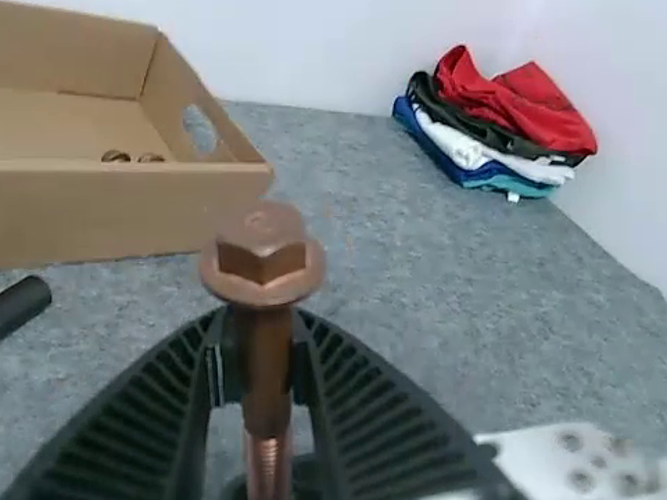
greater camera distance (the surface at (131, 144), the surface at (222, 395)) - The surface at (131, 144).
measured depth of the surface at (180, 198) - 351 mm.
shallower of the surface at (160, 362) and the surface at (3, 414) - The surface at (160, 362).
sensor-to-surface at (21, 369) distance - 283 mm.
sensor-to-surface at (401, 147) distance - 684 mm.
